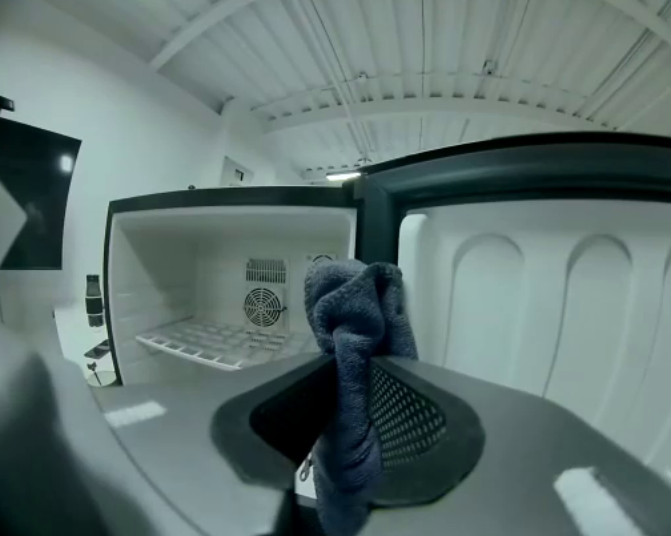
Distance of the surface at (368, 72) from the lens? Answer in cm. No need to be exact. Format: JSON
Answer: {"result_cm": 138}
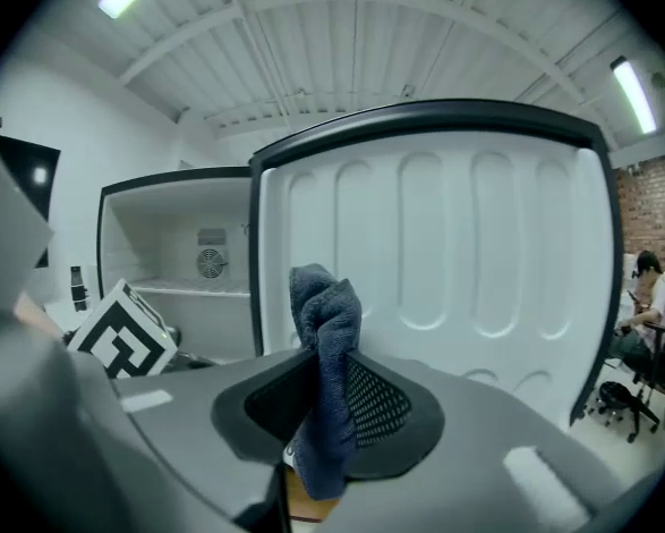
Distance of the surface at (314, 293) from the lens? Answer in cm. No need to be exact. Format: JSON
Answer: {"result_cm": 11}
